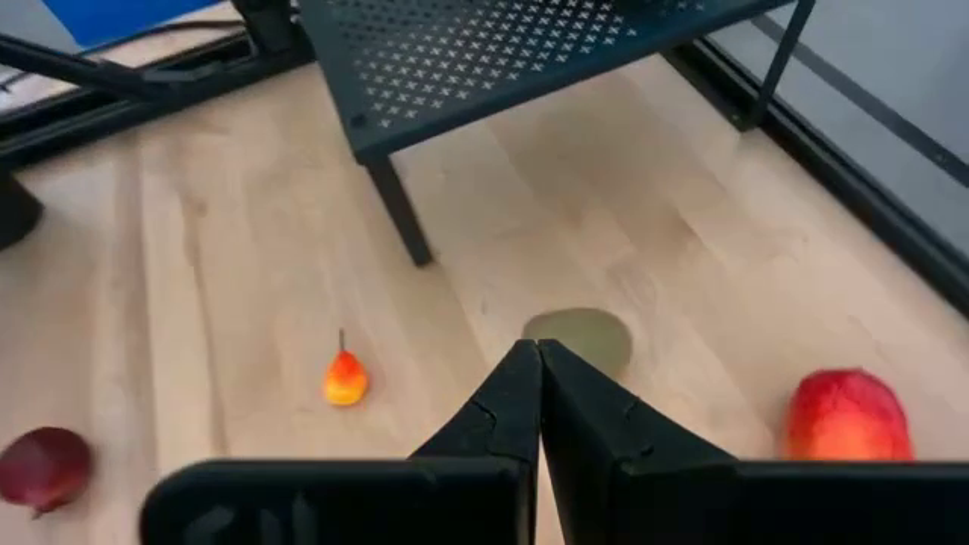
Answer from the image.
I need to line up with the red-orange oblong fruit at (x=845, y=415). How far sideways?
Just about 17.9 centimeters to the right.
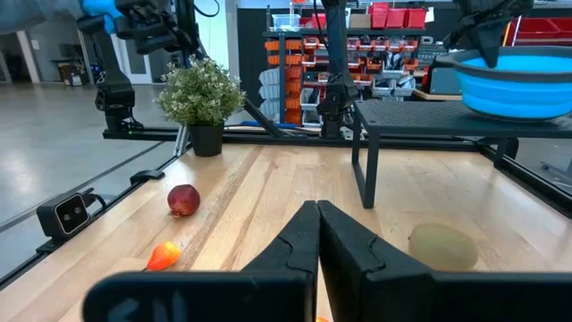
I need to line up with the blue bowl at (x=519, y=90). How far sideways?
Just about 30.9 centimeters to the right.
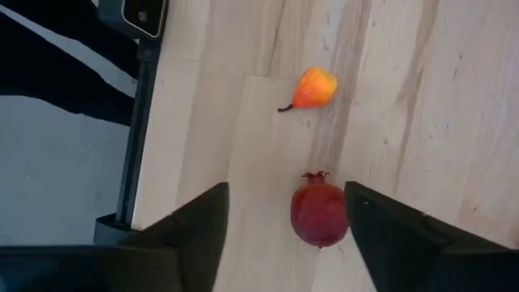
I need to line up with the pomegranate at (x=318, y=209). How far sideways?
Just about 2.9 centimeters to the right.
